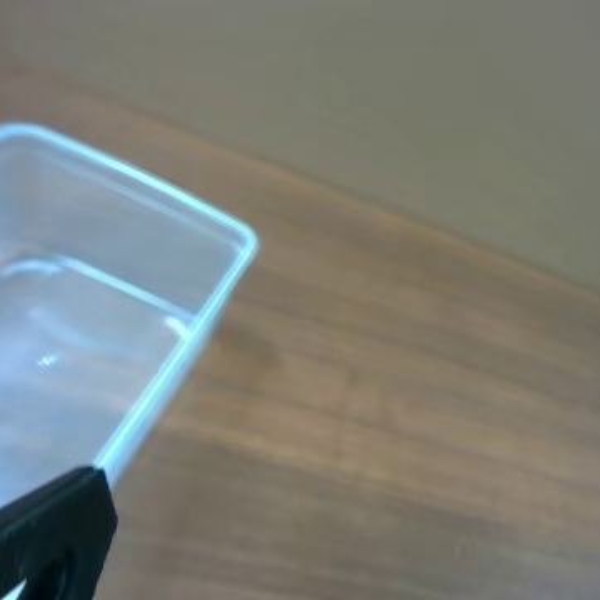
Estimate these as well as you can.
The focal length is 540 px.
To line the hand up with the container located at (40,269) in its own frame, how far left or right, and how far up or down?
25.1 cm to the left; 8.4 cm down

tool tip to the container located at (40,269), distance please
roughly 40.3 cm

